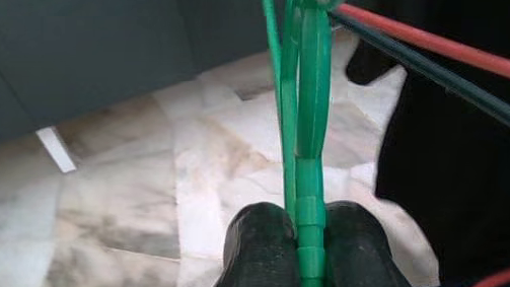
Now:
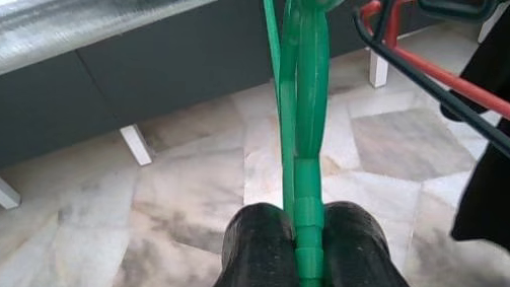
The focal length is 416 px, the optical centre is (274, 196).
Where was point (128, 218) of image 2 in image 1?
[52, 228]
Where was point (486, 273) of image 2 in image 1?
[414, 247]
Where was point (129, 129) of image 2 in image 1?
[48, 133]
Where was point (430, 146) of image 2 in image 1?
[354, 136]
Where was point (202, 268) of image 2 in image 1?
[137, 271]
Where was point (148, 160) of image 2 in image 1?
[72, 167]
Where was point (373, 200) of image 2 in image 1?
hidden
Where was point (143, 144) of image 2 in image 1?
[65, 150]
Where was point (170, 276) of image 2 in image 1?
[103, 283]
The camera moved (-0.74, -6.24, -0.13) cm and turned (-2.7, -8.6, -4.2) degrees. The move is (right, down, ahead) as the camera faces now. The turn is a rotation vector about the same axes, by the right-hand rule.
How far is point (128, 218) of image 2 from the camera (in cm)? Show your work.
In image 1: (52, 228)
Lens distortion: small
With the camera's turn undone = (52, 228) rotated by (2.7, 8.6, 4.2) degrees = (126, 194)
Parallax in y = 194 − 218 = -24 px
Pixels from centre = 194 − 196 = -2 px
Depth = (focal length × move down − pixels from centre × move ahead) / parallax = (416 × (-6.24) − (-2) × (-0.13)) / (-24) = (-2595.84 − 0.26) / (-24) = -2596.1 / (-24) = 108.2 cm
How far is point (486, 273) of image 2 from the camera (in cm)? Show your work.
In image 1: (414, 247)
Lens distortion: small
With the camera's turn undone = (414, 247) rotated by (2.7, 8.6, 4.2) degrees = (483, 243)
Parallax in y = 243 − 273 = -30 px
Pixels from centre = 243 − 196 = 47 px
Depth = (focal length × move down − pixels from centre × move ahead) / parallax = (416 × (-6.24) − 47 × (-0.13)) / (-30) = (-2595.84 − (-6.11)) / (-30) = -2589.73 / (-30) = 86.3 cm
